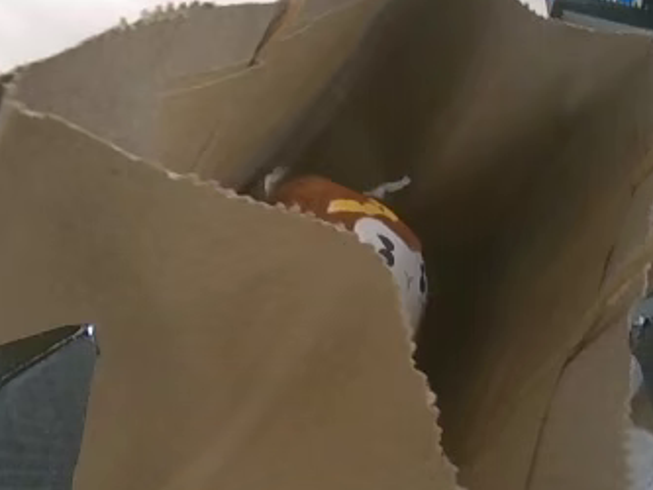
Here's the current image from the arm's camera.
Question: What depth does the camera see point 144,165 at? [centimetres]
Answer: 9.9 centimetres

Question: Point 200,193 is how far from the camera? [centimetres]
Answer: 9.9 centimetres

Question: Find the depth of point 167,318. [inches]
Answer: 4.2 inches

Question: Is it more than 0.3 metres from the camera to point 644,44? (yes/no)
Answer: No

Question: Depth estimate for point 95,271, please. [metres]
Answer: 0.106 metres

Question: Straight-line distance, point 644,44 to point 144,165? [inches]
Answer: 5.8 inches

